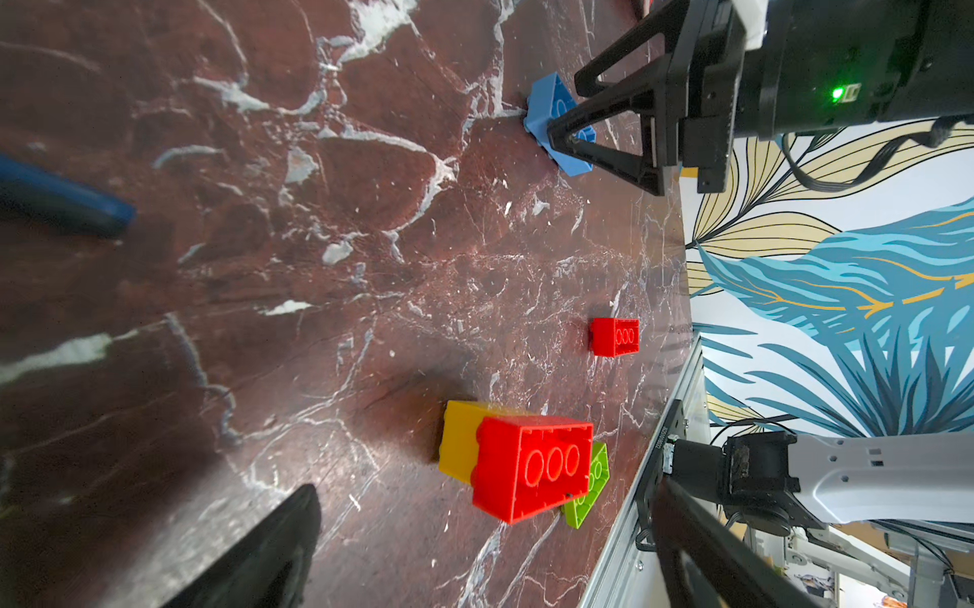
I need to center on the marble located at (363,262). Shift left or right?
left
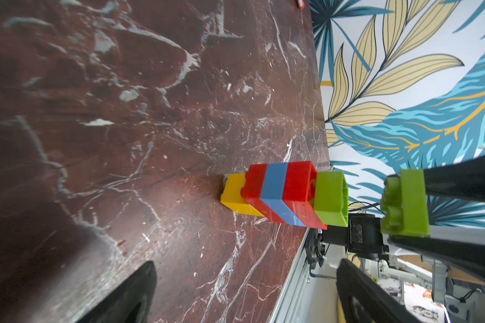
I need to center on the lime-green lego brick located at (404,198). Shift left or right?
right
